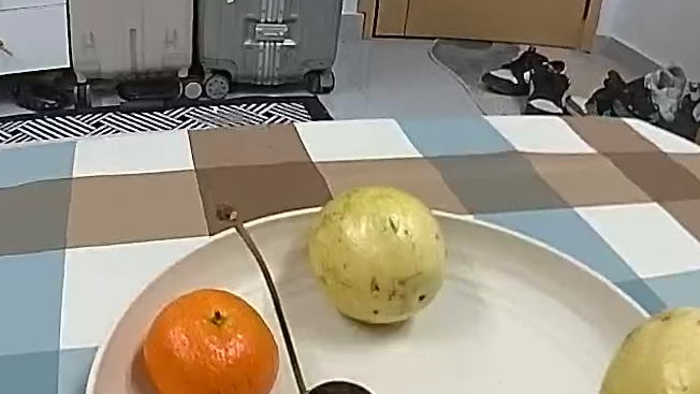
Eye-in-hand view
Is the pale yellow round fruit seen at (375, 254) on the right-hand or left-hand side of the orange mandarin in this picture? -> Right.
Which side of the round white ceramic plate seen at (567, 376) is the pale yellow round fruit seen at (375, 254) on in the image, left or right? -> Left.
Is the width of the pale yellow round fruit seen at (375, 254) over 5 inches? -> No.
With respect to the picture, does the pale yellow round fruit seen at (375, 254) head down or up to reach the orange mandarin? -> Down.
